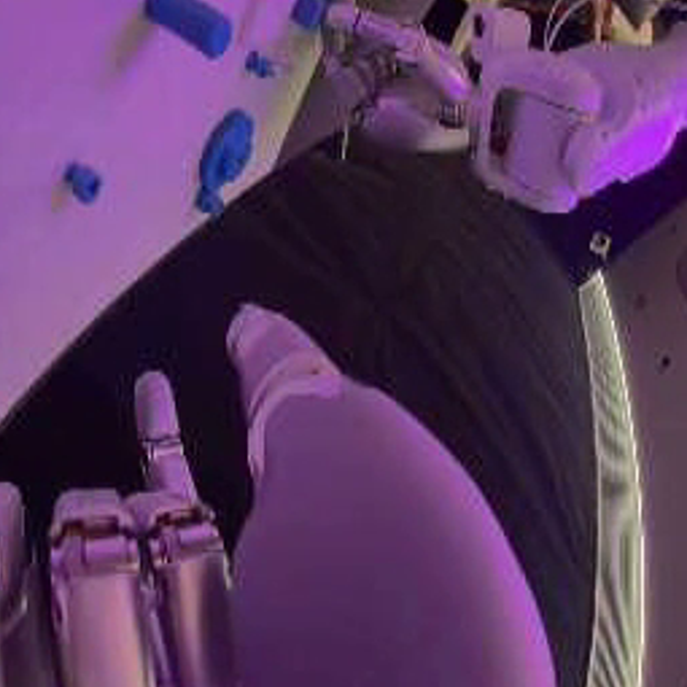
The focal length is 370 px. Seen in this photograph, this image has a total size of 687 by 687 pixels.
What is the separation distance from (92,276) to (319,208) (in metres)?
0.935

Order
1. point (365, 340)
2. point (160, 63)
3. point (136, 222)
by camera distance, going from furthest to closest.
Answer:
1. point (365, 340)
2. point (136, 222)
3. point (160, 63)

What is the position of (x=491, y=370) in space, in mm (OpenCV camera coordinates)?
(516, 56, 1249)

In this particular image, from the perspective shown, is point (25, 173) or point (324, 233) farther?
point (324, 233)

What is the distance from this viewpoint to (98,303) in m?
0.231

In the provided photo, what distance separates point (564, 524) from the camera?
4.019ft

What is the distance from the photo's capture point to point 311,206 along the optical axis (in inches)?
42.33

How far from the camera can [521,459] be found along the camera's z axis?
1.188 meters

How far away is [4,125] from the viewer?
86 mm

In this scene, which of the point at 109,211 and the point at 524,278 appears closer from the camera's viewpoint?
the point at 109,211

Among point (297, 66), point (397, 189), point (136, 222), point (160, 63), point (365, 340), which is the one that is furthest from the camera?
point (397, 189)

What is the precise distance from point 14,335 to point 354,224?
3.463 feet

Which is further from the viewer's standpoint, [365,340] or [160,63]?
[365,340]

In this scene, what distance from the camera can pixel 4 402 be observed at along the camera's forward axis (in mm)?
163

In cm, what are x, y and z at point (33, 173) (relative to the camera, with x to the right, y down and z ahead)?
(-12.0, -6.5, 11.2)

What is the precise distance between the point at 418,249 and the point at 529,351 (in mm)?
591

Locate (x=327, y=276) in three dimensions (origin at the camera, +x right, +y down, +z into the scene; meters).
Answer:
(-0.041, -0.146, 1.004)

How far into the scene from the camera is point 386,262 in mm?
1151

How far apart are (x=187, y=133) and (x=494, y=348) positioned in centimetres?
126.2

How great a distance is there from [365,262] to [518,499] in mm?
778

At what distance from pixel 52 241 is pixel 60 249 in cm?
1.1

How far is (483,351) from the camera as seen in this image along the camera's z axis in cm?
125.8

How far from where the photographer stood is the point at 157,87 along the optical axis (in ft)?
0.532
